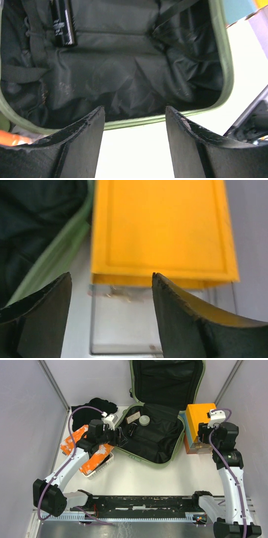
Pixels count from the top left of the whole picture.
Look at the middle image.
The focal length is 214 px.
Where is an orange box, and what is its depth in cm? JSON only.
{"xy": [161, 203], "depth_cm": 25.2}
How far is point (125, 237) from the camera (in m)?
0.232
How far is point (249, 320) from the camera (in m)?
0.068
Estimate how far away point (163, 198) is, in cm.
25.4
